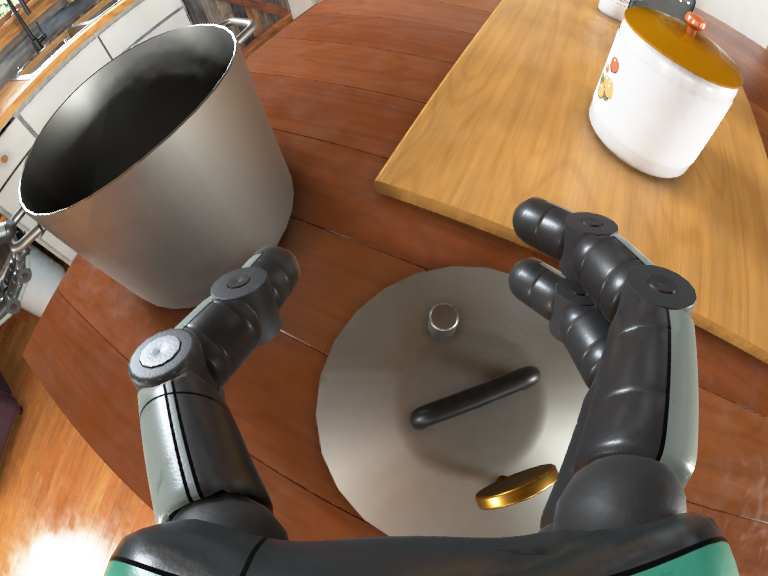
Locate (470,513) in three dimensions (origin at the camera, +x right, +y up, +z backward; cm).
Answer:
(6.9, -18.0, -25.9)

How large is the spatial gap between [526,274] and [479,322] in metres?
0.201

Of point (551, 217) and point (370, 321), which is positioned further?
point (370, 321)

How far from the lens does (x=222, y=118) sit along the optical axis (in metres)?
0.250

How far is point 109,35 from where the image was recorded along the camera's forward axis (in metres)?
1.143

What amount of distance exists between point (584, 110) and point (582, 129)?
0.151ft

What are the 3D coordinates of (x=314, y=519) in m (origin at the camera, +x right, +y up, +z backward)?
(-0.062, -0.205, -0.288)

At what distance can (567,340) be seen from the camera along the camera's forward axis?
0.330 feet

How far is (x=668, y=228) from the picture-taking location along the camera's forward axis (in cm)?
35.1

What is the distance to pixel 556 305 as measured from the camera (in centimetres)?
11.0

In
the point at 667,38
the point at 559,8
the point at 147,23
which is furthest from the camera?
the point at 147,23

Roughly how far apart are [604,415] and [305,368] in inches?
12.75

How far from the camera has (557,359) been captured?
11.89 inches

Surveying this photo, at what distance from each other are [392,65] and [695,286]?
0.529 metres

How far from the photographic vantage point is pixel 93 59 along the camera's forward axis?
1138 millimetres

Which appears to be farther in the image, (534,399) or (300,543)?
(534,399)

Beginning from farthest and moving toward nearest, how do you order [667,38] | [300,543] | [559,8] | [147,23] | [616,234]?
1. [147,23]
2. [559,8]
3. [667,38]
4. [616,234]
5. [300,543]

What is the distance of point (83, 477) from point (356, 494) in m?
1.693

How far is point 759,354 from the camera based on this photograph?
288 mm

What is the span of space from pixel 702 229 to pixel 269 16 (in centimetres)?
266.6

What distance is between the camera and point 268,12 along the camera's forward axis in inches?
77.14

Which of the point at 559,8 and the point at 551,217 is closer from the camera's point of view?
the point at 551,217

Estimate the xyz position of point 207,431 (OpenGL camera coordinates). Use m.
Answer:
(-0.033, -0.027, -0.062)
